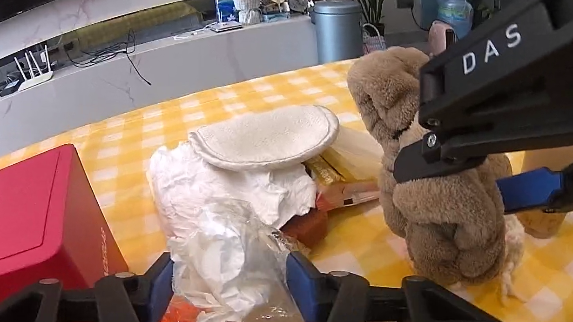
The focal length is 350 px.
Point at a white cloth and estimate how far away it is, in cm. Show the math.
Position in the image: (279, 138)
Endpoints: (198, 153), (339, 126)
Apparent size = sqrt((339 - 198)^2 + (153 - 126)^2) = 144 px
Physical size: about 11.6 cm
Distance = focal length * physical size / apparent size = 350 * 11.6 / 144 = 28.2 cm
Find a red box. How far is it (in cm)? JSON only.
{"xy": [28, 222], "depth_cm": 14.3}
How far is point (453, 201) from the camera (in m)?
0.118
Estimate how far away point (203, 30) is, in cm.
166.3
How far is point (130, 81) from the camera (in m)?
1.536
